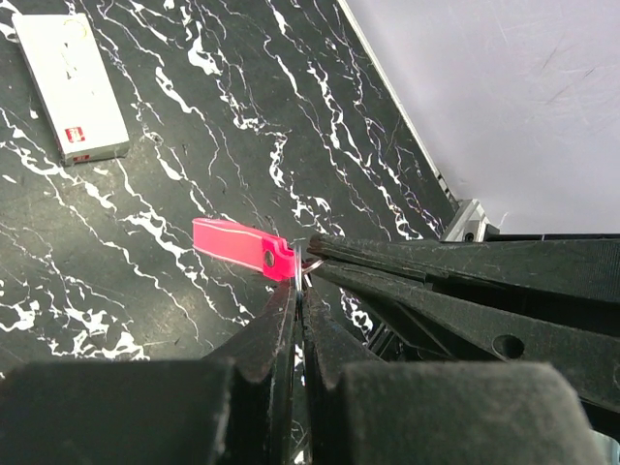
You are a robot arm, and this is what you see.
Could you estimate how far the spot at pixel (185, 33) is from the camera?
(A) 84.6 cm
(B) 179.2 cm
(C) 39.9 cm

C

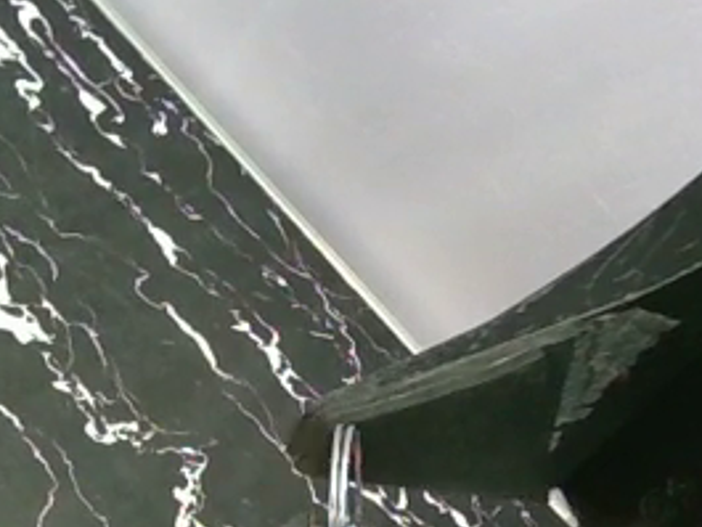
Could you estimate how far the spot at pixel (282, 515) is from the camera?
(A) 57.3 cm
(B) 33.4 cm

A

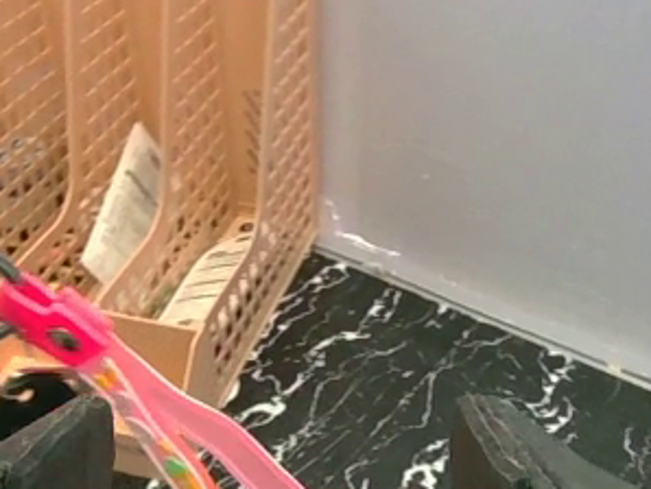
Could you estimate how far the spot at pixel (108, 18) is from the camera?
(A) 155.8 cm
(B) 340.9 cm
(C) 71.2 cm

C

